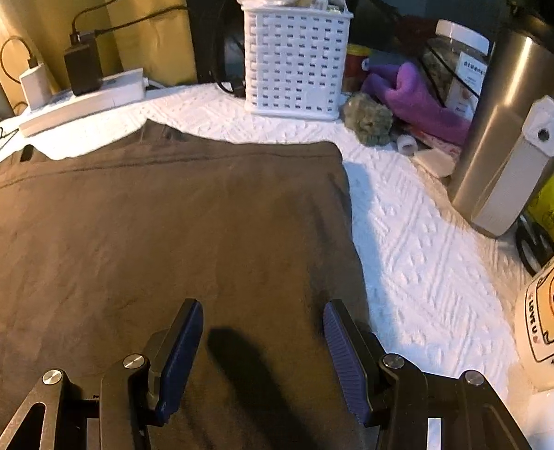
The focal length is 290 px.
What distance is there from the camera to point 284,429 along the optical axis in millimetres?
94

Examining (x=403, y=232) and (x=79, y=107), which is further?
(x=79, y=107)

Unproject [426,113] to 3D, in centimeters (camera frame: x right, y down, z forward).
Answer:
(14.2, -10.6, 22.9)

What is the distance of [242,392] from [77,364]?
0.081 meters

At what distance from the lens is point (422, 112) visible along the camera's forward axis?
0.753 ft

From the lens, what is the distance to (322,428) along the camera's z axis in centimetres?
9.5

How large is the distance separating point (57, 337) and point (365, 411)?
0.145m

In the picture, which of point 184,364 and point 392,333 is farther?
point 392,333

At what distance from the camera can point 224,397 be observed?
0.102 meters

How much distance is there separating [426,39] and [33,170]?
1.418ft

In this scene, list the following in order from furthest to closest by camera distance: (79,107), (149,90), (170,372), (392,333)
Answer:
(149,90) → (79,107) → (392,333) → (170,372)

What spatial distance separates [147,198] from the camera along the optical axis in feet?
0.586

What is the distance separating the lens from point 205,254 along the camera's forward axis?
0.492ft

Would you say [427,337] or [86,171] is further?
[86,171]

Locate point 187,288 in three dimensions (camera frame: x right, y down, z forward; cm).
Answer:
(-4.5, 3.2, 13.6)

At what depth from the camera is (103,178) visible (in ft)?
0.624

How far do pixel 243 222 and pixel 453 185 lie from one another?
0.170m

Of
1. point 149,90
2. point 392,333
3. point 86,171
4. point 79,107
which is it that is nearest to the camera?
point 392,333

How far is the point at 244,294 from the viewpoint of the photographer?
13.5 centimetres

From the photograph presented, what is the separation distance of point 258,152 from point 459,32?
0.259m

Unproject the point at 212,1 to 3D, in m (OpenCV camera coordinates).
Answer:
(-0.068, -0.253, 0.241)

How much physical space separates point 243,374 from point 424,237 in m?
0.147

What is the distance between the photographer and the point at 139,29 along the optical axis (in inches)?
10.31
